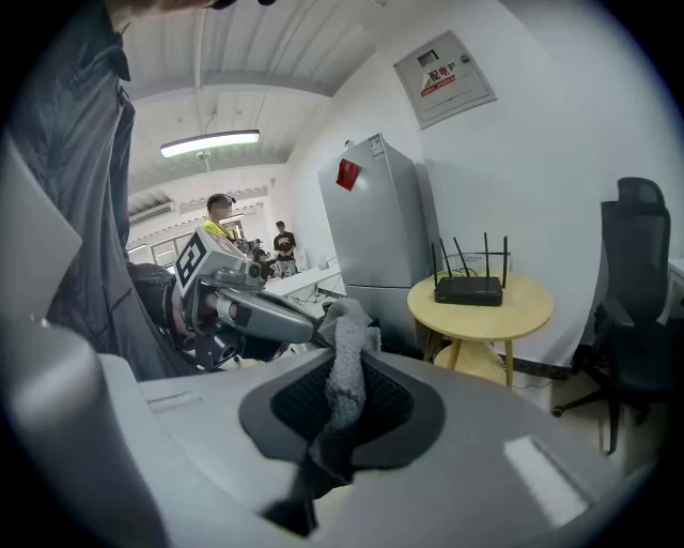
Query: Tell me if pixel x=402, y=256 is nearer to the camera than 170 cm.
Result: Yep
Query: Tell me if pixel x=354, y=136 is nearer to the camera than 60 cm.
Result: Nope
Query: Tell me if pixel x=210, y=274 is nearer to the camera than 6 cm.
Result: Nope
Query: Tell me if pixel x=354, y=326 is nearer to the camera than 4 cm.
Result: Nope
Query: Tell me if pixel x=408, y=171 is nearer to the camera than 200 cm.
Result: Yep
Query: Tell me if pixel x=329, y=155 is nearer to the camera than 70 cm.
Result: Nope
